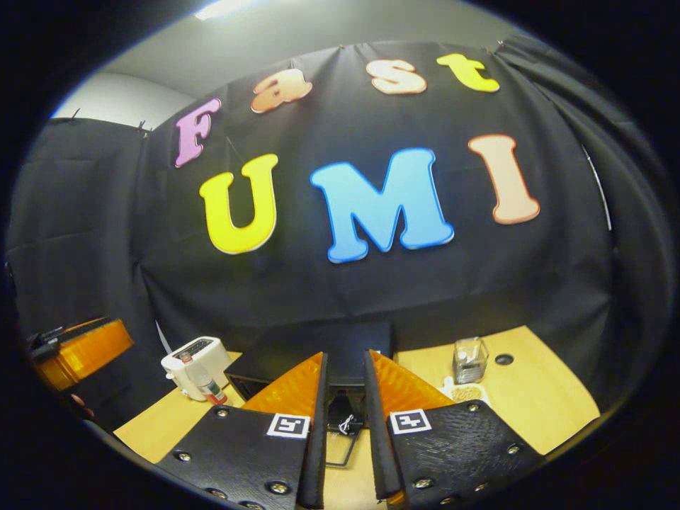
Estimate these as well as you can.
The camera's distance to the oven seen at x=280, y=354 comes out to 434 mm.
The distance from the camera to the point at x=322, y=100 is 535 mm.
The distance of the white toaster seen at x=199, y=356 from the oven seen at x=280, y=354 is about 303 mm.
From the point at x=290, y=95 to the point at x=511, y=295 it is 987 mm.
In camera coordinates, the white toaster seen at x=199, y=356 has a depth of 502 mm.
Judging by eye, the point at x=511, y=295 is 524 mm from the camera.
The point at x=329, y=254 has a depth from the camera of 608 mm.
